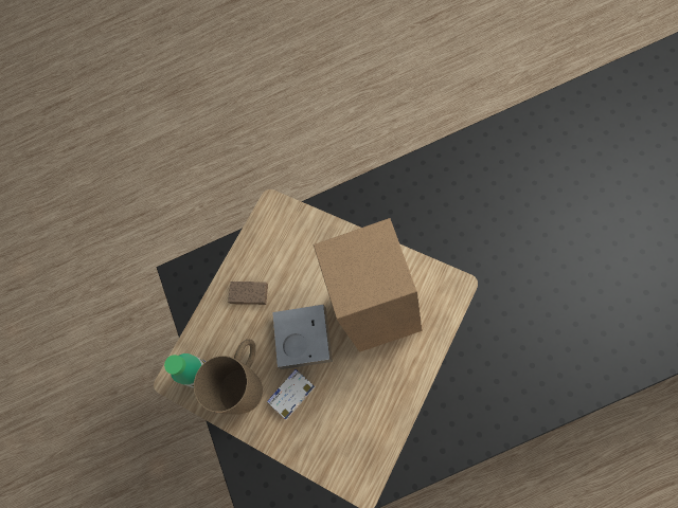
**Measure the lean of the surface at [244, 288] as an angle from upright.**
90°

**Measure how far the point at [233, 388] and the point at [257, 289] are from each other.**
18.0 cm

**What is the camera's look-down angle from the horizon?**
69°

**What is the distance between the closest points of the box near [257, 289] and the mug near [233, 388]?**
8.4 cm

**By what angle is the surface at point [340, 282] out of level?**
0°

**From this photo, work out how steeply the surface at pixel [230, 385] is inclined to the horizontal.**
0°

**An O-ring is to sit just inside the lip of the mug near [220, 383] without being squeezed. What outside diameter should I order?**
8.6 cm

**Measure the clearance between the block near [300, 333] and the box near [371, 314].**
3.3 cm

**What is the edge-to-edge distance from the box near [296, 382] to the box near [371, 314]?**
9.6 cm

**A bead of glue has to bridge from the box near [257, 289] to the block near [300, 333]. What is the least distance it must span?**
2.9 cm

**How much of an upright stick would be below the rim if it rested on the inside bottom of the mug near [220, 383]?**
10.5 cm

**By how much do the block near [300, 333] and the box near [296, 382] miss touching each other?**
0.6 cm

